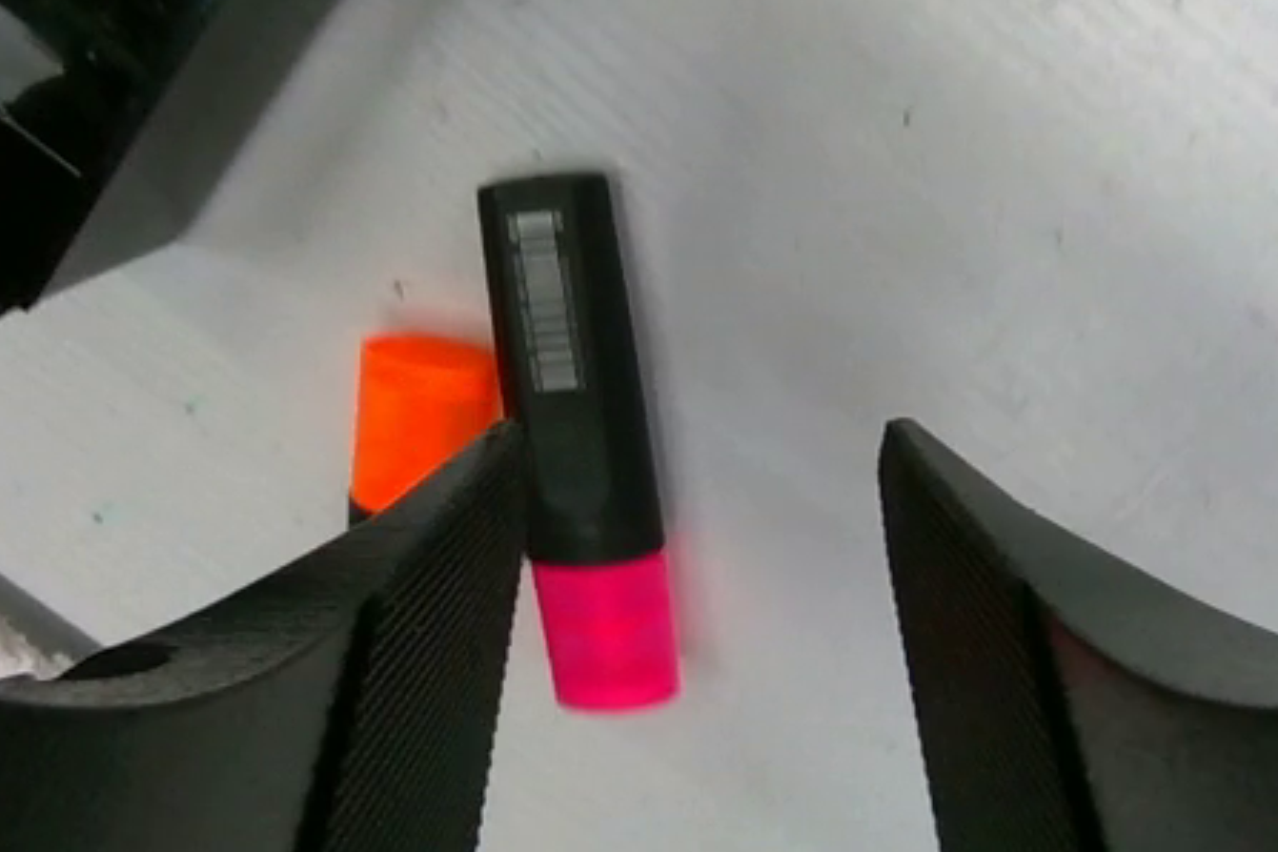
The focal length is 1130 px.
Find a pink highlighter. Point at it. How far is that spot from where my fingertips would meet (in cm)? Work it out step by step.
Where the fingertips would meet: pixel (704, 422), depth ≈ 14.9 cm
Pink highlighter: pixel (573, 395), depth ≈ 20.4 cm
Forward = object depth - fingertip depth = 20.4 - 14.9 = 5.5 cm
Right of the fingertips ≈ -2.4 cm
Down from the fingertips ≈ 0.2 cm
Straight-line distance = √(forward² + right² + down²) = √(5.5² + (-2.4)² + 0.2²) = 6.0 cm
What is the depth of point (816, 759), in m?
0.235
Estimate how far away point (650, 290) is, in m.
0.211
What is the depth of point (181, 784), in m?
0.052
